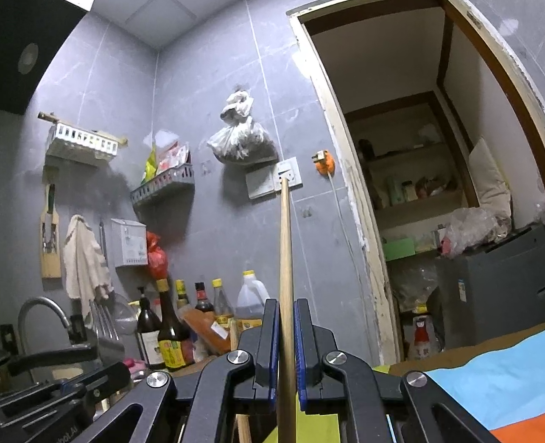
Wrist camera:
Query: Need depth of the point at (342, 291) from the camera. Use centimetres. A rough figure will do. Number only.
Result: 66
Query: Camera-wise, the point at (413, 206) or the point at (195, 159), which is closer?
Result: point at (195, 159)
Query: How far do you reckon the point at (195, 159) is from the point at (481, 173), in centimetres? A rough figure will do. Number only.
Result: 159
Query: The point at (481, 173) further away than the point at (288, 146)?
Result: yep
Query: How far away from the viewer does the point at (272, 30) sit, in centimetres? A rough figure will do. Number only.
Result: 86
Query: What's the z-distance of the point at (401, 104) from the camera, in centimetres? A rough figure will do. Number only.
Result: 179
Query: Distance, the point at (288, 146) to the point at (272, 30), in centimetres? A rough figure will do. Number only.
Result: 57
